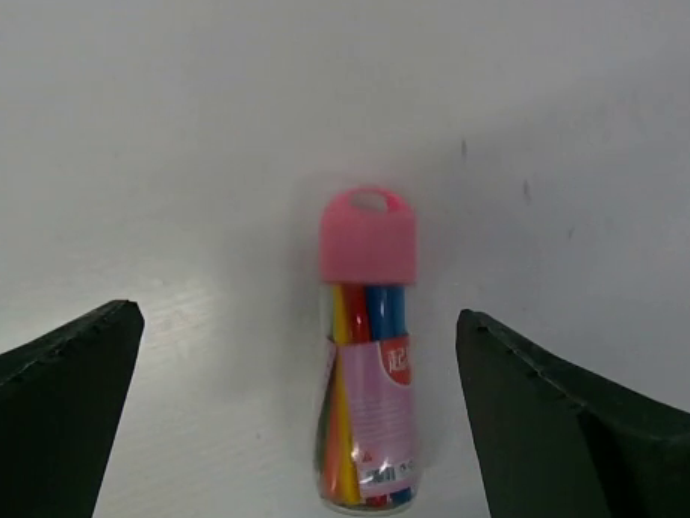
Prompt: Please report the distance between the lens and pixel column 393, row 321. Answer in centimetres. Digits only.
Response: 24.2

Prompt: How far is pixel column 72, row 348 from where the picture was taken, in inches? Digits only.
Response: 4.3

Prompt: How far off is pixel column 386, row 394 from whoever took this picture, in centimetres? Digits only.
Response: 23.6

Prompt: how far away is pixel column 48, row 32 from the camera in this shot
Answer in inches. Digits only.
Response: 10.5

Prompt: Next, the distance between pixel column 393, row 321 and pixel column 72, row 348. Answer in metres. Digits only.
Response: 0.151

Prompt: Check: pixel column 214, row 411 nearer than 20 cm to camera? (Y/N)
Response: N.

